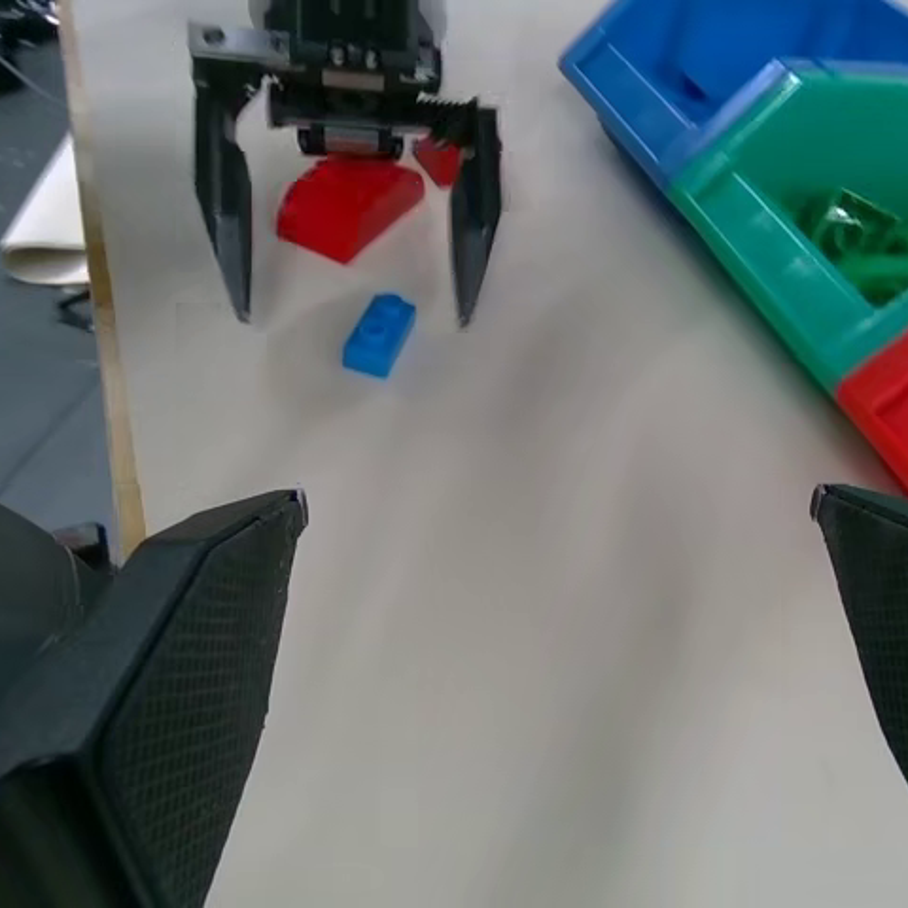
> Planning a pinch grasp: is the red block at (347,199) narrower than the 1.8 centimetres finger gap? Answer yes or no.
No
